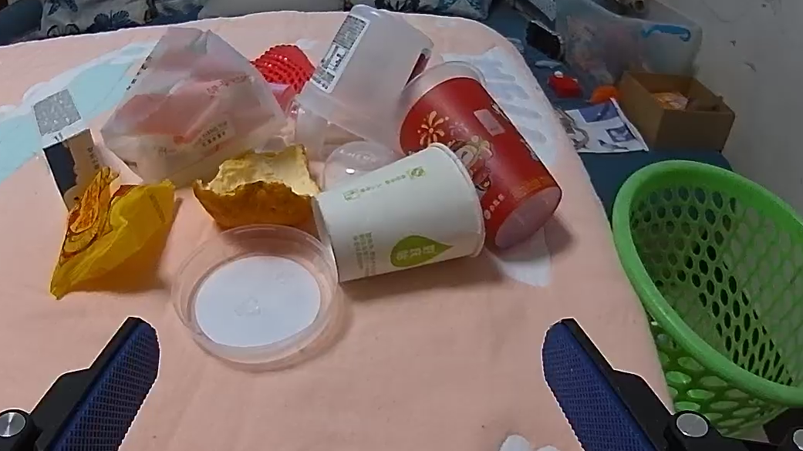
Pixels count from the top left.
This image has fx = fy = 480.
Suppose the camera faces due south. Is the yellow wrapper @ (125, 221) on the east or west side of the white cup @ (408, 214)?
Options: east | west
east
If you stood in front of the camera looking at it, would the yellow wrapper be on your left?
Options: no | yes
no
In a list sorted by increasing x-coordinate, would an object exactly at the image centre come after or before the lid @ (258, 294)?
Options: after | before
after
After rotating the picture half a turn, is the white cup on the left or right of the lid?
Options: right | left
left
